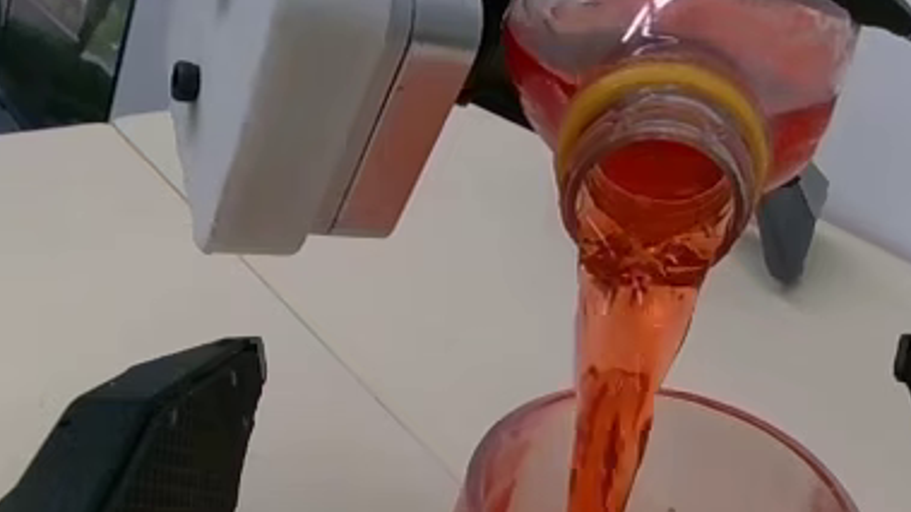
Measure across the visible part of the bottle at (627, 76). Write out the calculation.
Actual span ≈ 5.9 cm
Edges: (510, 9), (796, 172)
Span in pixels = sqrt((796 - 510)^2 + (172 - 9)^2) = 329 px
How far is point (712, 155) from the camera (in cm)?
14.6
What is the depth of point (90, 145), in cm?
63.7
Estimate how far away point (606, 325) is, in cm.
16.4
